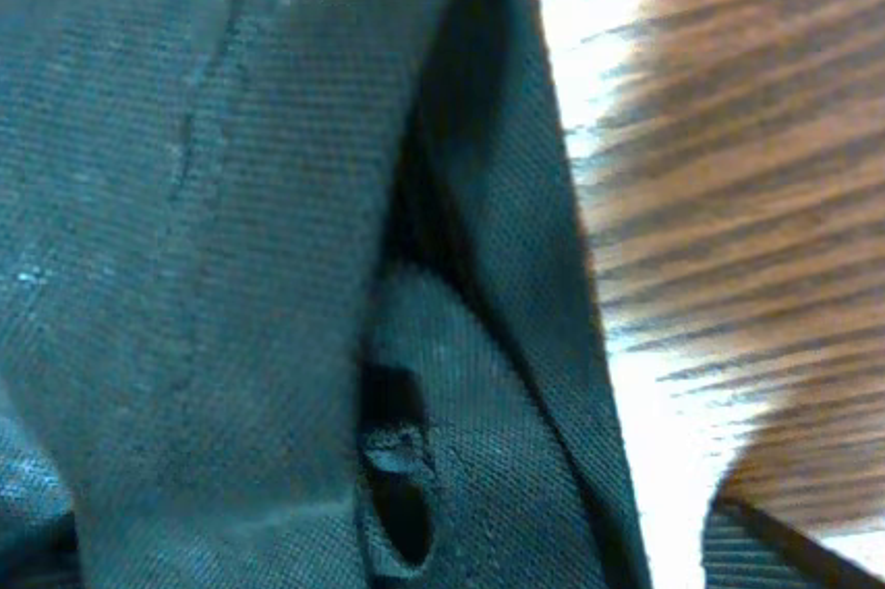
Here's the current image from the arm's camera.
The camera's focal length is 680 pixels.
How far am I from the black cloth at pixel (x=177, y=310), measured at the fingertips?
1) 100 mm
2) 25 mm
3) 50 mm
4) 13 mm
3
